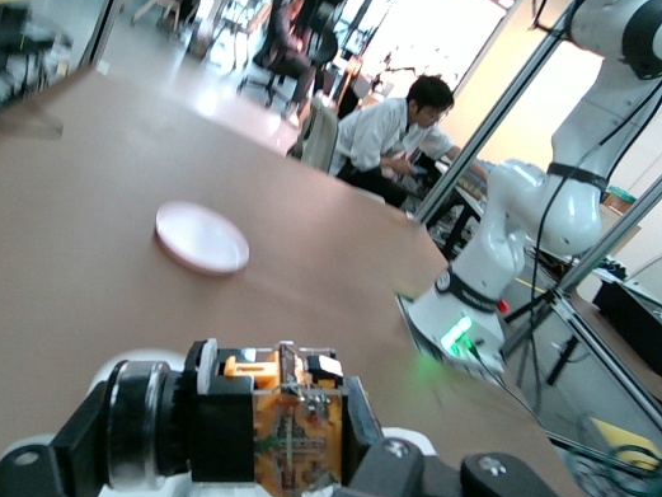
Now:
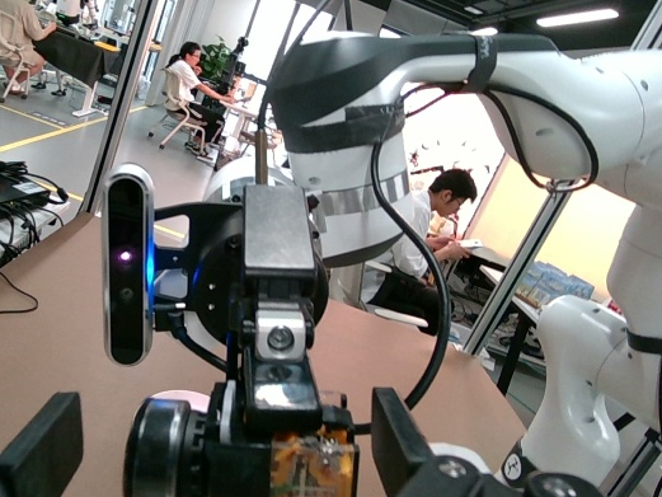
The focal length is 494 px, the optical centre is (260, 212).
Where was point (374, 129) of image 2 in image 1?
moved
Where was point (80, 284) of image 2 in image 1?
[94, 121]
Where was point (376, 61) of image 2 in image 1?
moved
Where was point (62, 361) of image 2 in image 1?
[91, 175]
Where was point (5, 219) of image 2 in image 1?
[20, 54]
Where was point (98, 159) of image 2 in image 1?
[102, 12]
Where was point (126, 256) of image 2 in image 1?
moved
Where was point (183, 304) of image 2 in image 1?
moved
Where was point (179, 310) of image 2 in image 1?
moved
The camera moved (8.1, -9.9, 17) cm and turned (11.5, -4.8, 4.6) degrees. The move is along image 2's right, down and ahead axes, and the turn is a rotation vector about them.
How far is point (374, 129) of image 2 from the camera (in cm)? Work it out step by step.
Same point in image 1: it moved, so can't triangulate
Estimated depth ≈ 43.1 cm
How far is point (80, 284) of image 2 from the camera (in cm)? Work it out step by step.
Same point in image 1: (94, 121)
Lens distortion: small
Without the rotation = (94, 121) rotated by (-11.5, 4.8, -4.6) degrees = (138, 233)
Shift in x = 138 - 80 = 58 px
Pixels from centre = 138 - 260 = -122 px
Depth = (focal length * move right - pixels from centre * move ahead) / shift = (494 * 8.1 - (-122) * 17) / 58 = (4001.4 - (-2074)) / 58 = 6075.4 / 58 = 104.7 cm
